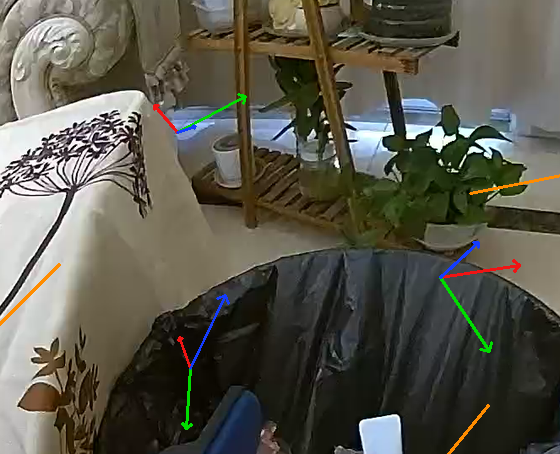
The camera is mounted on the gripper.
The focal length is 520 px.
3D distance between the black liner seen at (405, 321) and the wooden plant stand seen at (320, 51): 70.3 cm
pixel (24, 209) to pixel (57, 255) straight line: 6.9 cm
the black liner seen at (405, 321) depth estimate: 30.9 cm
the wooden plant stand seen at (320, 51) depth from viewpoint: 90.3 cm
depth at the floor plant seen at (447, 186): 90.7 cm
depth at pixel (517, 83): 140.4 cm
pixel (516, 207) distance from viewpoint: 122.3 cm
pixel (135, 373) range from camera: 28.4 cm
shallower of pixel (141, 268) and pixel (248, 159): Pixel (141, 268)
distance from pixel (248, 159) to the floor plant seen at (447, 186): 48.3 cm
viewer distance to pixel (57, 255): 25.4 cm
